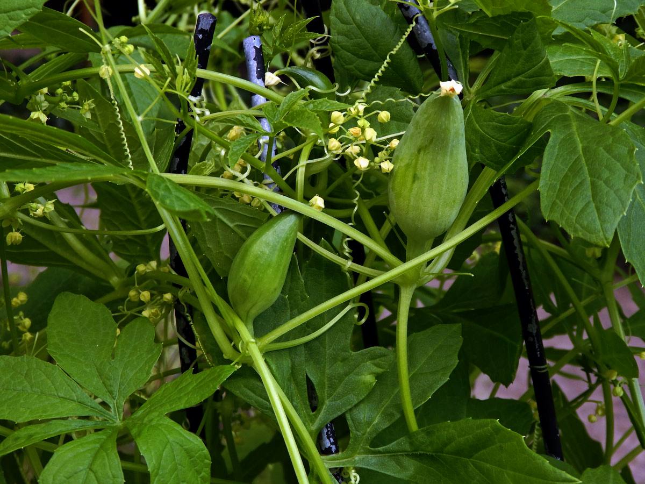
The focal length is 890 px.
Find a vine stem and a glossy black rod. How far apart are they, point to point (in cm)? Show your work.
Vine stem: at (398, 269), depth ≈ 43.7 cm
Glossy black rod: at (181, 168), depth ≈ 47.9 cm
Gap in the image plane ≈ 12.5 cm
Depth gap = 47.9 - 43.7 = 4.2 cm
Straight-line distance = √(gap in the image plane² + depth gap²) = √(12.5² + 4.2²) = 13.2 cm
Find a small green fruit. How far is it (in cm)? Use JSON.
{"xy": [430, 169], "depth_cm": 41.5}
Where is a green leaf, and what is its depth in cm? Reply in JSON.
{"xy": [585, 172], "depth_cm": 40.0}
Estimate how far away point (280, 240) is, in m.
0.42
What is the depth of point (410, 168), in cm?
41.9
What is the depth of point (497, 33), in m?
0.44
